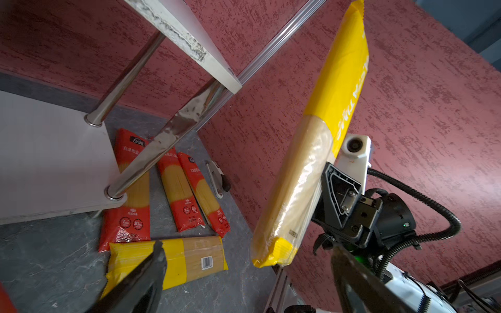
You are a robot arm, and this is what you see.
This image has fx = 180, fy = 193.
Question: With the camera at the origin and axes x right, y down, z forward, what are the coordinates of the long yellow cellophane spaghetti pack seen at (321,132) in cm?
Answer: (7.3, -2.2, 17.8)

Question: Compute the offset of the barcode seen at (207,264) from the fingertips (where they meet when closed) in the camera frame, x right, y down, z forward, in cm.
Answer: (-10.0, 20.1, 34.1)

